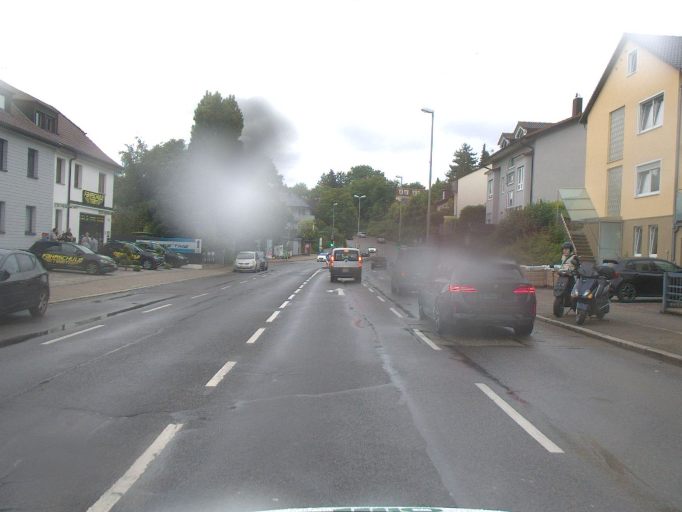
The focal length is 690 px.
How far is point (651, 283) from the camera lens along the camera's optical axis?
22707mm

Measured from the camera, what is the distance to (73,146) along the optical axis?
41.8 metres

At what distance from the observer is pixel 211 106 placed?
67.1 m

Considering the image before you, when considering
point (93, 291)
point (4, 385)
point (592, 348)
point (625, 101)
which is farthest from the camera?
point (625, 101)

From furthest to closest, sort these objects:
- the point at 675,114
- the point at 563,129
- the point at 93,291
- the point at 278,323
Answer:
the point at 563,129 → the point at 675,114 → the point at 93,291 → the point at 278,323

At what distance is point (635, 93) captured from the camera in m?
32.2

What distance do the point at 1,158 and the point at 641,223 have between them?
99.4 feet

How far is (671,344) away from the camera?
11353 mm

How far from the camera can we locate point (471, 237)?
56.4m

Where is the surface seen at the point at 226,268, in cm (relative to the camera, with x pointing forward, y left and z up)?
(5661, 940, -99)

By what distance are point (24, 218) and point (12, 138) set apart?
3.92 meters

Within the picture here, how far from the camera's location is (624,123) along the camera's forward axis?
33527mm

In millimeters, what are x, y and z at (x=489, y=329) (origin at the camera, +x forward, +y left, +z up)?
(12674, -2742, -1291)

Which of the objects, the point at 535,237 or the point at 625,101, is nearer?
the point at 625,101

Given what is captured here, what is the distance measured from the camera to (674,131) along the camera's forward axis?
92.6 feet

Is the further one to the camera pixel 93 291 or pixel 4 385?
pixel 93 291

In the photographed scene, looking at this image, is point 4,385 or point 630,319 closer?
point 4,385

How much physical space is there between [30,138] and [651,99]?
30.4 meters

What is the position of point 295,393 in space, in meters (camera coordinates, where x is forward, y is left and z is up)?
(7.72, 0.51, -1.47)

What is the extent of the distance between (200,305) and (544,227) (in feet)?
80.5

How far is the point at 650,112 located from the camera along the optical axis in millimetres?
31715

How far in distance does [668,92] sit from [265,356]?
82.8 ft

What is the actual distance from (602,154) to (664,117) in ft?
22.1
